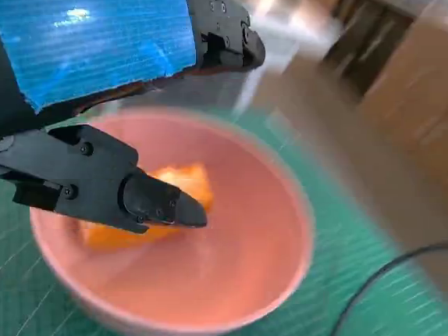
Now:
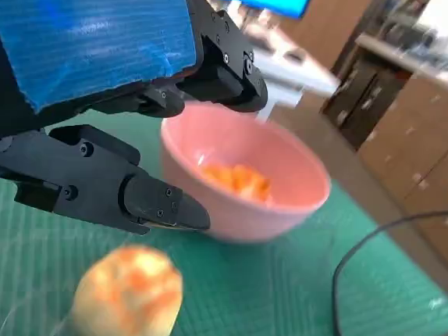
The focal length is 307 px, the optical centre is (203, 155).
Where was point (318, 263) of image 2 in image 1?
[305, 324]
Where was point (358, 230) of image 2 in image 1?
[361, 253]
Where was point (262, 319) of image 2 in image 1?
out of view
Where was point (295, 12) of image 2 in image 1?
out of view
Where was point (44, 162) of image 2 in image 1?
on the gripper
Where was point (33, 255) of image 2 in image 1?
out of view
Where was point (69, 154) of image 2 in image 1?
on the gripper
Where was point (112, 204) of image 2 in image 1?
on the gripper
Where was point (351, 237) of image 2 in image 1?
[351, 267]
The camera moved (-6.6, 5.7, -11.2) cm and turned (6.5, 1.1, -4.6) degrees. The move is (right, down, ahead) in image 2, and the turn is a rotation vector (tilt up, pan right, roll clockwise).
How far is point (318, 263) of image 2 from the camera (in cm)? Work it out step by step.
Same point in image 1: (305, 324)
Lens distortion: small
With the camera's turn undone = (305, 324) rotated by (-6.5, -1.1, 4.6) degrees = (290, 380)
Shift in y = 380 - 263 = 117 px
Pixels from centre = 380 - 155 = 225 px
Depth = (focal length * move down - pixels from centre * move ahead) / shift = (307 * 5.7 - 225 * (-11.2)) / 117 = (1749.9 - (-2520)) / 117 = 4269.9 / 117 = 36.5 cm
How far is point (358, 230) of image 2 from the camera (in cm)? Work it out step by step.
Same point in image 1: (361, 253)
Lens distortion: small
With the camera's turn undone = (361, 253) rotated by (-6.5, -1.1, 4.6) degrees = (351, 305)
Shift in y = 305 - 230 = 75 px
Pixels from centre = 305 - 155 = 150 px
Depth = (focal length * move down - pixels from centre * move ahead) / shift = (307 * 5.7 - 150 * (-11.2)) / 75 = (1749.9 - (-1680)) / 75 = 3429.9 / 75 = 45.7 cm
